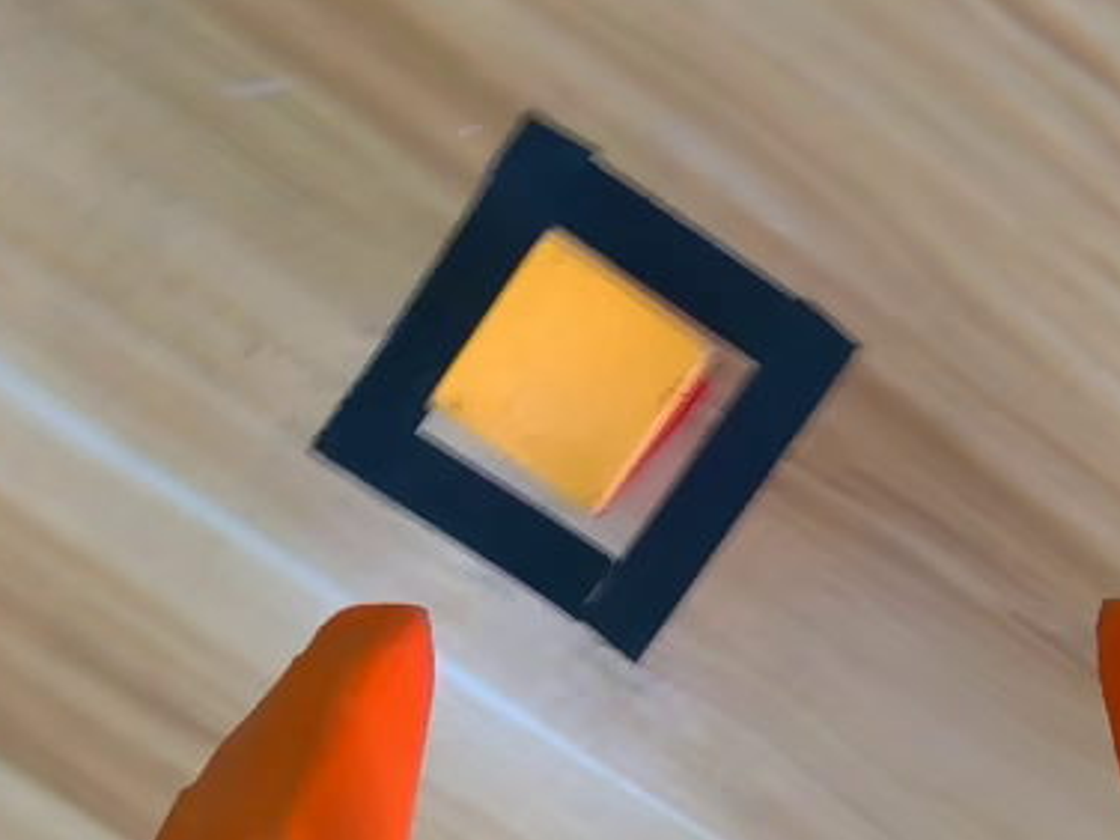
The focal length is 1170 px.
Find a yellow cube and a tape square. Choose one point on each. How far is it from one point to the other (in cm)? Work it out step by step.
Yellow cube: at (567, 373), depth ~ 22.5 cm
Tape square: at (737, 504), depth ~ 30.8 cm
Offset across the image ~ 3.9 cm
Depth offset = 30.8 - 22.5 = 8.3 cm
Straight-line distance = sqrt(offset across the image**2 + depth offset**2) = sqrt(3.9**2 + 8.3**2) = 9.2 cm
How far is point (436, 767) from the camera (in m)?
0.32
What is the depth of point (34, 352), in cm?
29.8
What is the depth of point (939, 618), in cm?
31.4
